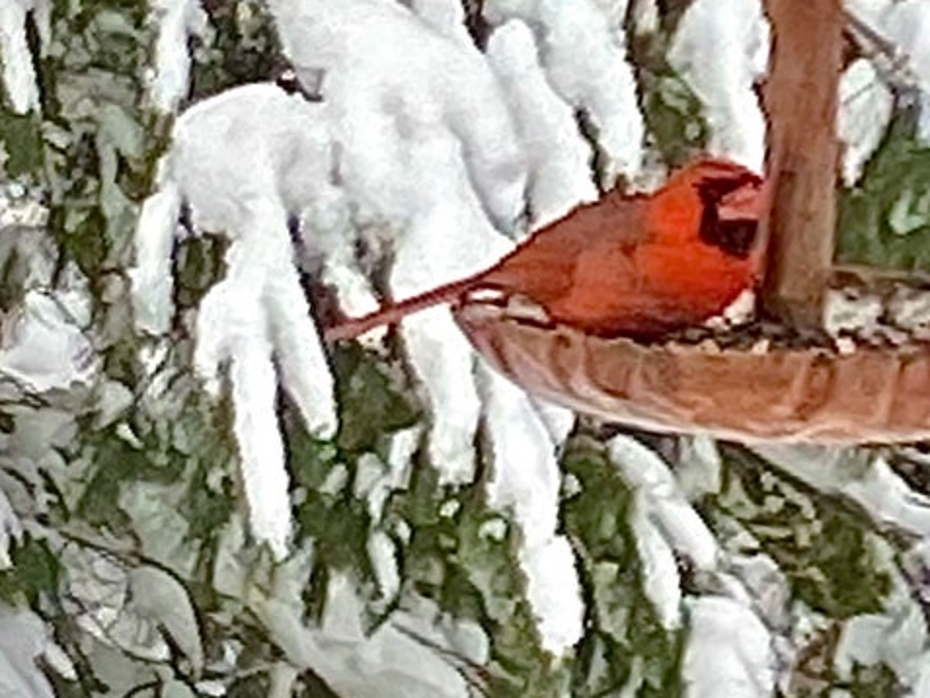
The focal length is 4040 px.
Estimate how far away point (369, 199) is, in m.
2.858
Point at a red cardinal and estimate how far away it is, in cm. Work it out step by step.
Location: (622, 258)
Opposite edges: (326, 336), (759, 223)
Size in pixels = sqrt((759 - 326)**2 + (336 - 223)**2) = 448 px
Real size ~ 21.5 cm
Distance = focal length * real size / size in pixels = 4040 * 21.5 / 448 = 193.9 cm
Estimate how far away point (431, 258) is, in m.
2.805
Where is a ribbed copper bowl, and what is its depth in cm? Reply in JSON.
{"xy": [833, 375], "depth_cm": 178.2}
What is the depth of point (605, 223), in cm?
195.8
